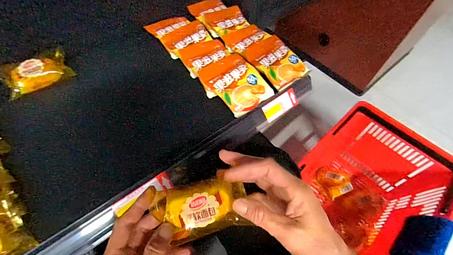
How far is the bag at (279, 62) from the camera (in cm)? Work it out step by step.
Opposite edges: (255, 42), (294, 81)
Physical size ≈ 12.3 cm
Apparent size = √((294 − 255)² + (81 − 42)²) = 55 px
Focal length ≈ 230 px
Distance = focal length × physical size / apparent size = 230 × 12.3 / 55 = 51.4 cm
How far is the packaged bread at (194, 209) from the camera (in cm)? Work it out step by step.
Opposite edges: (150, 213), (244, 188)
Physical size ≈ 10.9 cm
Apparent size = √((244 − 150)² + (213 − 188)²) = 97 px
Distance = focal length × physical size / apparent size = 230 × 10.9 / 97 = 25.8 cm
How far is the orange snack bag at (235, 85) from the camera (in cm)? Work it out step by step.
Opposite edges: (217, 61), (251, 110)
Physical size ≈ 12.3 cm
Apparent size = √((251 − 217)² + (110 − 61)²) = 60 px
Distance = focal length × physical size / apparent size = 230 × 12.3 / 60 = 47.1 cm
